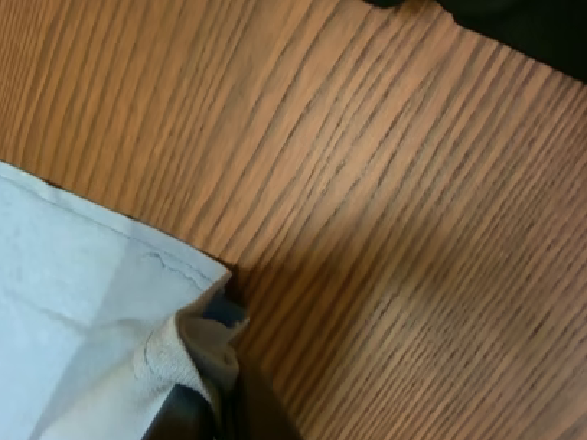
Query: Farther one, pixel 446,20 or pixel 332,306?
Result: pixel 332,306
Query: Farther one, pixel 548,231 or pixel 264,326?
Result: pixel 264,326
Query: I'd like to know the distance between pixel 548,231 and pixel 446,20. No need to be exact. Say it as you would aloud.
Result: eighty millimetres
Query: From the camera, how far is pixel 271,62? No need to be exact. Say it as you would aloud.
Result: one hundred ninety-five millimetres
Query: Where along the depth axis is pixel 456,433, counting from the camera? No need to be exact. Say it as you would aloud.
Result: one hundred ninety millimetres
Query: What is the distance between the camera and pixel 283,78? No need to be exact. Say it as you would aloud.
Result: one hundred ninety-four millimetres
